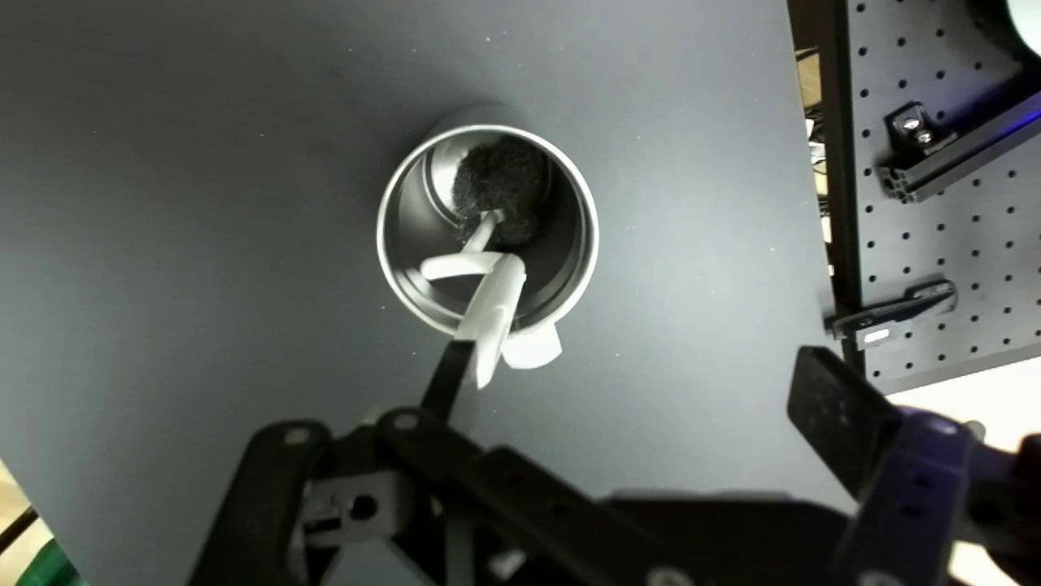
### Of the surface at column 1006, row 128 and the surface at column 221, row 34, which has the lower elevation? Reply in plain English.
The surface at column 221, row 34 is lower.

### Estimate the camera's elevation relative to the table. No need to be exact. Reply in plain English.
The camera is at 46cm.

